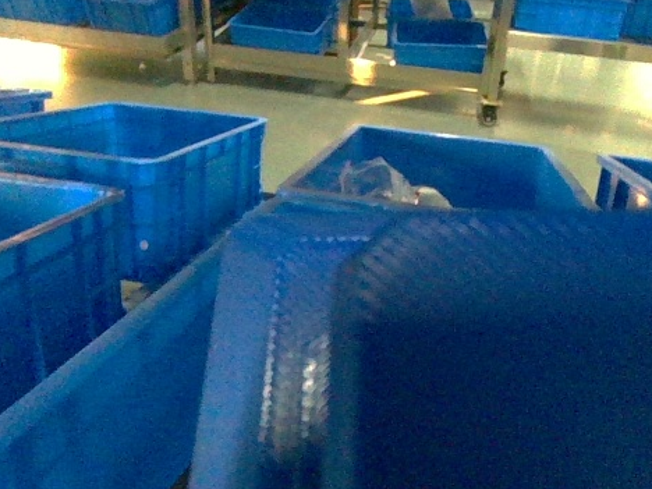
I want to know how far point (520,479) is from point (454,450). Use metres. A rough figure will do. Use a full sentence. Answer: Measured in 3D, the distance from point (520,479) to point (454,450) is 0.01 metres.
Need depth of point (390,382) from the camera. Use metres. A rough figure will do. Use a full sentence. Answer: The estimated depth of point (390,382) from the camera is 0.09 metres.
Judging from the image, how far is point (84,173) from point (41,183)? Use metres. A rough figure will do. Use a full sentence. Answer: The real-world distance between point (84,173) and point (41,183) is approximately 0.11 metres.
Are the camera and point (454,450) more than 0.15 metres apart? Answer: No
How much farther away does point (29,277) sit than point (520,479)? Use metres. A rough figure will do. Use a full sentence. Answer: From the camera, point (29,277) is more distant than point (520,479) by 0.37 metres.
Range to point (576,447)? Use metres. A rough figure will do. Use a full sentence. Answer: The distance from the camera to point (576,447) comes out to 0.08 metres.
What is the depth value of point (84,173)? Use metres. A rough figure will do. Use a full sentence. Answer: From where the picture was taken, point (84,173) is about 0.69 metres away.
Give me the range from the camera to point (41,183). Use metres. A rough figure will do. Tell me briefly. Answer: From the lens, point (41,183) is about 0.57 metres away.
